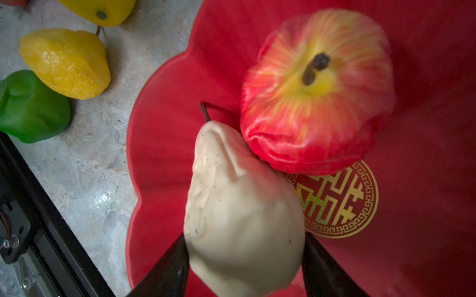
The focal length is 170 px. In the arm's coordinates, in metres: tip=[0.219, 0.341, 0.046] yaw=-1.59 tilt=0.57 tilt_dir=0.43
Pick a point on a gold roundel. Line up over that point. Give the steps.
Gold roundel: at (339, 198)
Where the gripper would land: (242, 241)
Gap right in the picture: about 0.059 m
Gap up in the picture: about 0.017 m
Picture right, in the arm's axes = (cos(yaw), sin(yaw)) = (cos(-1.59), sin(-1.59)) = (-0.019, -1.000)
Picture up, in the arm's axes = (-sin(yaw), cos(yaw)) = (1.000, -0.019)
Move = gap right * picture right + gap up * picture up = 0.059 * (-0.019, -1.000) + 0.017 * (1.000, -0.019) = (0.016, -0.059) m
Goal = tip + move = (0.219, 0.341) + (0.016, -0.059) = (0.235, 0.282) m
Distance to move = sqrt(0.016^2 + (-0.059)^2) = 0.061 m
Lined up before the move (within 0.02 m)? 0.061 >= 0.02, so no
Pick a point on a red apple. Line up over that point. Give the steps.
Red apple: at (318, 94)
Where the gripper would land: (242, 241)
Gap right in the picture: about 0.036 m
Gap up in the picture: about 0.065 m
Picture right, in the arm's axes = (cos(yaw), sin(yaw)) = (cos(-1.59), sin(-1.59)) = (-0.019, -1.000)
Picture up, in the arm's axes = (-sin(yaw), cos(yaw)) = (1.000, -0.019)
Move = gap right * picture right + gap up * picture up = 0.036 * (-0.019, -1.000) + 0.065 * (1.000, -0.019) = (0.064, -0.037) m
Goal = tip + move = (0.219, 0.341) + (0.064, -0.037) = (0.283, 0.304) m
Distance to move = sqrt(0.064^2 + (-0.037)^2) = 0.074 m
Lined up before the move (within 0.02 m)? 0.074 >= 0.02, so no
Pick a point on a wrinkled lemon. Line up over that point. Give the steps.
Wrinkled lemon: at (63, 55)
Where the gripper would land: (242, 241)
Gap right in the picture: about -0.144 m
Gap up in the picture: about 0.120 m
Picture right, in the arm's axes = (cos(yaw), sin(yaw)) = (cos(-1.59), sin(-1.59)) = (-0.019, -1.000)
Picture up, in the arm's axes = (-sin(yaw), cos(yaw)) = (1.000, -0.019)
Move = gap right * picture right + gap up * picture up = -0.144 * (-0.019, -1.000) + 0.120 * (1.000, -0.019) = (0.123, 0.142) m
Goal = tip + move = (0.219, 0.341) + (0.123, 0.142) = (0.342, 0.483) m
Distance to move = sqrt(0.123^2 + 0.142^2) = 0.188 m
Lined up before the move (within 0.02 m)? 0.188 >= 0.02, so no
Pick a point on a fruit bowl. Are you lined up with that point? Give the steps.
Fruit bowl: at (400, 237)
Where the gripper would land: (242, 241)
Gap right in the picture: about 0.093 m
Gap up in the picture: about -0.004 m
Picture right, in the arm's axes = (cos(yaw), sin(yaw)) = (cos(-1.59), sin(-1.59)) = (-0.019, -1.000)
Picture up, in the arm's axes = (-sin(yaw), cos(yaw)) = (1.000, -0.019)
Move = gap right * picture right + gap up * picture up = 0.093 * (-0.019, -1.000) + (-0.004) * (1.000, -0.019) = (-0.006, -0.093) m
Goal = tip + move = (0.219, 0.341) + (-0.006, -0.093) = (0.213, 0.248) m
Distance to move = sqrt((-0.006)^2 + (-0.093)^2) = 0.093 m
Lined up (within 0.02 m)? 0.093 >= 0.02, so no
